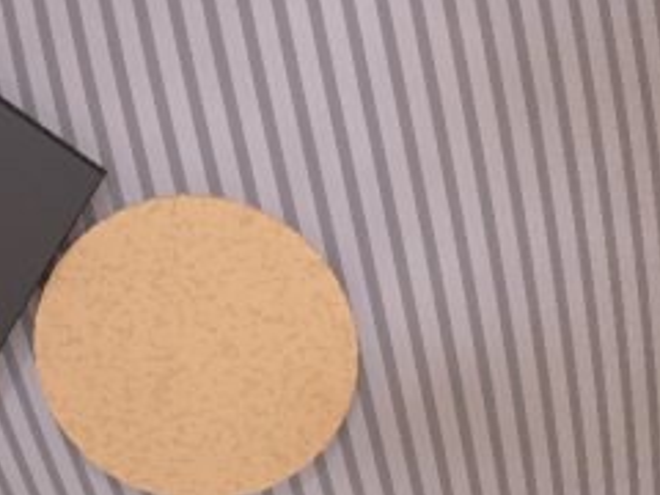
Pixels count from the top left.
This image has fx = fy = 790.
Question: So is the coaster at 196,347 further from the camera than 0.4 meters, would you say? True or false?
Answer: false

Question: More than 0.5 meters between the camera and point 303,488? True or false?
Answer: false

Question: What's the depth to point 339,83?
Answer: roughly 0.203 meters

Question: Estimate the distance between the camera and point 430,257.
Answer: roughly 0.216 meters

Question: So how far away from us is point 180,70 in this picture?
Answer: roughly 0.199 meters

Question: Give the 3D distance separating the coaster at 196,347 and point 303,488.
Answer: roughly 0.056 meters

Question: What is the distance between the camera and point 6,312?
Answer: roughly 0.202 meters

